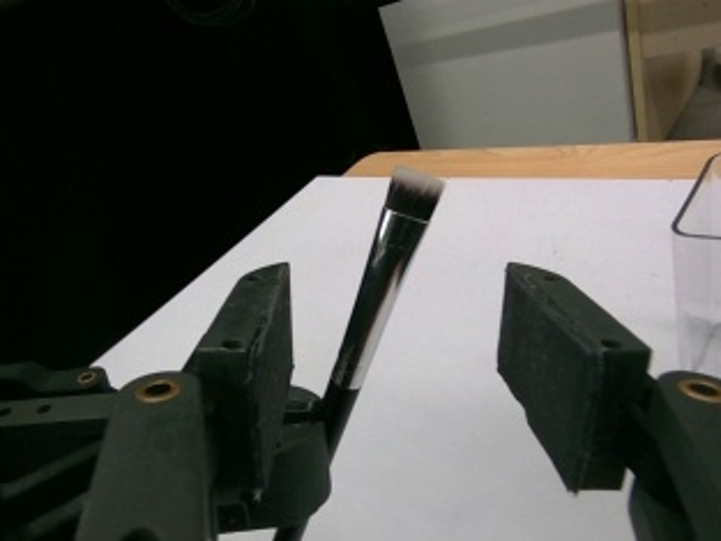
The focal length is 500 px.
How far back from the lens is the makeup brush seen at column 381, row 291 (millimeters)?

103 millimeters

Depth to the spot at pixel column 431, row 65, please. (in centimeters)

161.9 centimeters

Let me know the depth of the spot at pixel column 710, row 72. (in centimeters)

171.8 centimeters

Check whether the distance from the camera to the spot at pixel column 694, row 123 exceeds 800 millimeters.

yes

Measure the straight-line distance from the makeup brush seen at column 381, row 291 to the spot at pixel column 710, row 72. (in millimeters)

2121 millimeters

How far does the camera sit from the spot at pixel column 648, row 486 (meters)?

0.069 meters

